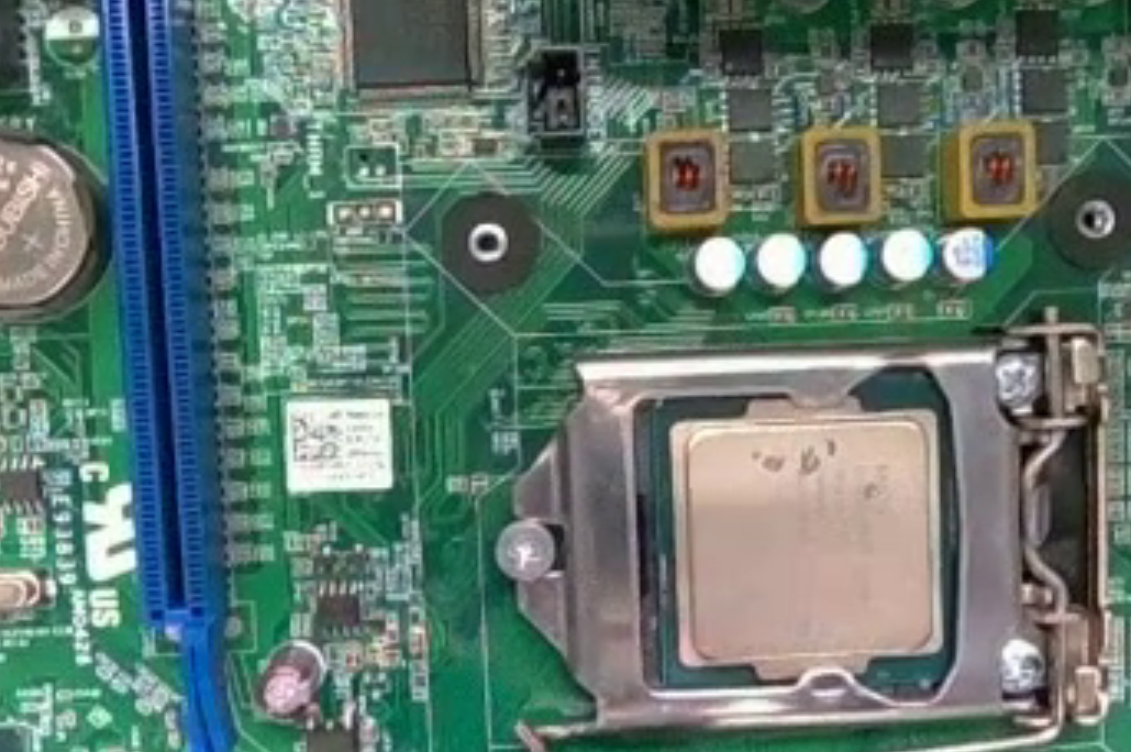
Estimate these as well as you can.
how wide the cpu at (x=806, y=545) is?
About 3 cm.
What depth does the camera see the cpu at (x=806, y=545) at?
About 16 cm.
